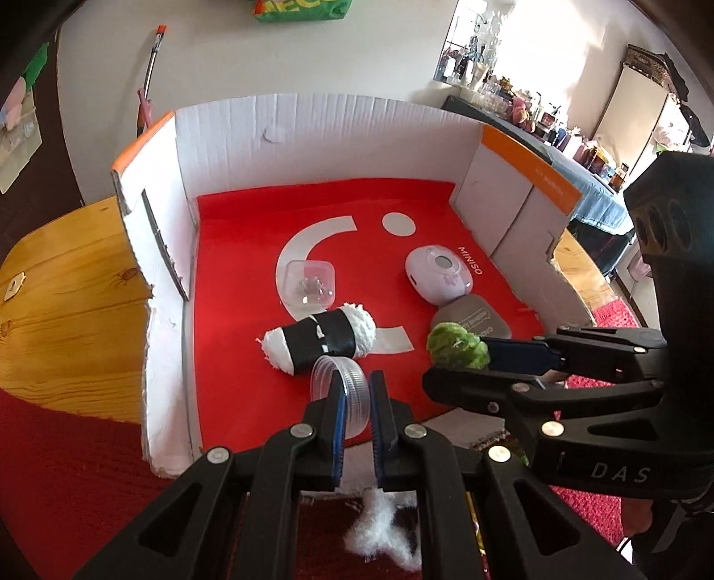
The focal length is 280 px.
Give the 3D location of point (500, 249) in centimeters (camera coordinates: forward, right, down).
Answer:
(23.6, 13.8, -5.9)

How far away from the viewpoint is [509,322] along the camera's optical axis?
19.3 centimetres

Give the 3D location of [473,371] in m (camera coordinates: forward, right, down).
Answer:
(0.105, 0.048, 0.026)

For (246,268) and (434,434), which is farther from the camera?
(246,268)

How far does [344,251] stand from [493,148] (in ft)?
0.579

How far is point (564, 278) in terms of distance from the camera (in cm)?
17.4

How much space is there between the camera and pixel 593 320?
5.88 inches

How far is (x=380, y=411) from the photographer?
0.089 metres

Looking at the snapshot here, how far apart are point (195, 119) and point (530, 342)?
0.257m

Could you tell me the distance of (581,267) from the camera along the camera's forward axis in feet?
0.991

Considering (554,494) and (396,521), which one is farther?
(396,521)

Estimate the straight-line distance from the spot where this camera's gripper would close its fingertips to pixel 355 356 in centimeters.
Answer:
1.9

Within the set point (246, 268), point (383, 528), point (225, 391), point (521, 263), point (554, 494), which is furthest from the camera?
point (521, 263)

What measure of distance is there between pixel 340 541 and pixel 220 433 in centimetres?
8.2

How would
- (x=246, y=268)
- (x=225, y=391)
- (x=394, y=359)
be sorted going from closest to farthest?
(x=225, y=391) → (x=394, y=359) → (x=246, y=268)

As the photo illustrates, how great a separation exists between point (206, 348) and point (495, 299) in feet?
0.712

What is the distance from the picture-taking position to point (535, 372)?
12.2 centimetres

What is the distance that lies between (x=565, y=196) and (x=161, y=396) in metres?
0.280

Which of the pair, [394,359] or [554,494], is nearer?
[554,494]

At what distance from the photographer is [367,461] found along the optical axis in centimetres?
11.8

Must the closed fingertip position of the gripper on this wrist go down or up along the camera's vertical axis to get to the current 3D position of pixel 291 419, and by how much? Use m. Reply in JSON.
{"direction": "down", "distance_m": 0.022}

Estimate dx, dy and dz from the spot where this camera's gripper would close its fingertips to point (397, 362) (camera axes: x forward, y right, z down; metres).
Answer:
(0.032, 0.024, -0.003)

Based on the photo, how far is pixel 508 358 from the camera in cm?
13.1

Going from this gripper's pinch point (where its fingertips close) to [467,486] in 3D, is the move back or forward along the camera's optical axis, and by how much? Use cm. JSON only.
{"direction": "back", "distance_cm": 6.7}

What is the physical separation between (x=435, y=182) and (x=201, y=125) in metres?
0.225

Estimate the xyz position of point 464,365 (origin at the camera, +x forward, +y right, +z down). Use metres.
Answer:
(0.125, 0.053, 0.027)

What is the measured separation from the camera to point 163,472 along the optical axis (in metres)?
0.070
